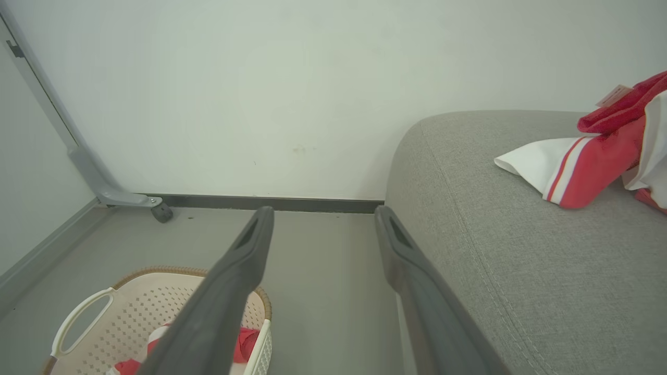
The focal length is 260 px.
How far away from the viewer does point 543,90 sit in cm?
48.0

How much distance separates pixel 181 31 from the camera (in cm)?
48.1

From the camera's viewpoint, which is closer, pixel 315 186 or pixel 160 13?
pixel 160 13

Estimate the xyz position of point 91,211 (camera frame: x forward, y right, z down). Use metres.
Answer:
(0.706, -0.711, 0.011)

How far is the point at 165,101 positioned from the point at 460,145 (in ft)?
2.082

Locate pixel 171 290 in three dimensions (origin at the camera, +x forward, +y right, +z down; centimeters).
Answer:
(45.6, -30.0, 15.3)

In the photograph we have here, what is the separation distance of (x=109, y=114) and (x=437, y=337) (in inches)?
33.39

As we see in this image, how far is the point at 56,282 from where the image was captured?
1.877 ft

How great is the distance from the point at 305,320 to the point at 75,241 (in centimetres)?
69.1

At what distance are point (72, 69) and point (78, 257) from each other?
0.465m

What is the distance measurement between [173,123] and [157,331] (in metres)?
0.469

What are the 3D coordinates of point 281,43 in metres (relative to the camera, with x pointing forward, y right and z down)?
(0.482, -0.104, -0.318)

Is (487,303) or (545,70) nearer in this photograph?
(487,303)

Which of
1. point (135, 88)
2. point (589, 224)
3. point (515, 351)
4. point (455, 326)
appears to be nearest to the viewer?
point (455, 326)

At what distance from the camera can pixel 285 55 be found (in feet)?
1.622

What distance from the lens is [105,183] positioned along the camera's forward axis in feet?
2.347

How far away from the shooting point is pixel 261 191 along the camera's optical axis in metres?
0.719

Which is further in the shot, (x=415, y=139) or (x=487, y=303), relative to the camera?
(x=415, y=139)

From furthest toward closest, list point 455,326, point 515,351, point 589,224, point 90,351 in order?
point 90,351 → point 589,224 → point 515,351 → point 455,326

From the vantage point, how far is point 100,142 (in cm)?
66.1

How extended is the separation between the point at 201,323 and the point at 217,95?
61.5cm

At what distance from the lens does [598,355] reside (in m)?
0.150

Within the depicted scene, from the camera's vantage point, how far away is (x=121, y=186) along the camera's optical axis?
29.72 inches
